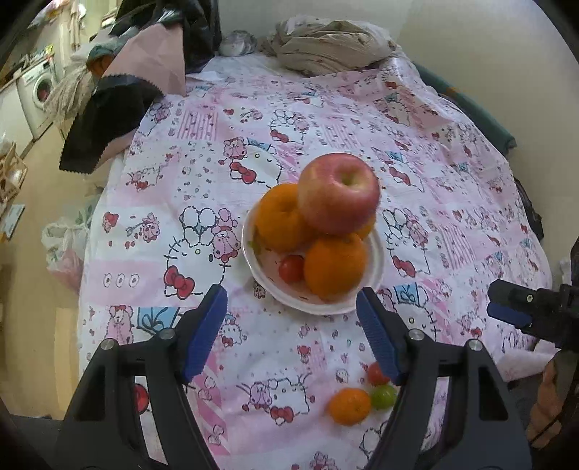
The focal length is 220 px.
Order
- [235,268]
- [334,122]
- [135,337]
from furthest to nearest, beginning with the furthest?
[334,122] > [235,268] > [135,337]

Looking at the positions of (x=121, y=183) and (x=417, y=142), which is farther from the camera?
(x=417, y=142)

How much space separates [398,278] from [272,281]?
19.3cm

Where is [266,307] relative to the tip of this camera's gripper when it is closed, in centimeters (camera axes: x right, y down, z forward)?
(-2.7, 5.1, 11.2)

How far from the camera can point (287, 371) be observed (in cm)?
20.5

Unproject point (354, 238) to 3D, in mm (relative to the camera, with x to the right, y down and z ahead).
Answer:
(68, 8, 234)

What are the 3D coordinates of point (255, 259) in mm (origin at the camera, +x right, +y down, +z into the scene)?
(-42, 32, 260)

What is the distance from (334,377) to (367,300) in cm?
16.9

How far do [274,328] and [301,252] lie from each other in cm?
10.1

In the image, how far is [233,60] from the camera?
838 mm

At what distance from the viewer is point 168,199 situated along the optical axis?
11.47 inches

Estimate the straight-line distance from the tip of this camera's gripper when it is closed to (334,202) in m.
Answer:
0.09

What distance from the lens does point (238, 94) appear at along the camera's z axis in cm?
52.0

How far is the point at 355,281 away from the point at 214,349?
6.59 inches

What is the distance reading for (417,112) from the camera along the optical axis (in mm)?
598

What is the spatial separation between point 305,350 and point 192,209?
0.23 meters

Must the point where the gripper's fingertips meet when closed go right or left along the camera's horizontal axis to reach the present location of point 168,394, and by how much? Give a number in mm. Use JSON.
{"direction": "left", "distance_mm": 36}

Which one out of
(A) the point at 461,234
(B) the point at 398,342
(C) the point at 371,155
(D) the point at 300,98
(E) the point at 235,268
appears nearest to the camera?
(B) the point at 398,342

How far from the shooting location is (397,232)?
363 millimetres

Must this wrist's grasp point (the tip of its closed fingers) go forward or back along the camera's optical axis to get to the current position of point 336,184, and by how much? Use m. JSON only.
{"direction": "forward", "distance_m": 0.057}

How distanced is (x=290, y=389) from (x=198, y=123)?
1.611 feet

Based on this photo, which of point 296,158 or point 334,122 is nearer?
point 296,158

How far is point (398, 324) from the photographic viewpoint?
0.262 ft

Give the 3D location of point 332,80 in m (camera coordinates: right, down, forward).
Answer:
(0.164, -0.599, 0.726)

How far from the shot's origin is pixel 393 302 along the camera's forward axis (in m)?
0.28

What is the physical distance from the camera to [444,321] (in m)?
0.26

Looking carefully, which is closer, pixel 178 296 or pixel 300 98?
pixel 178 296
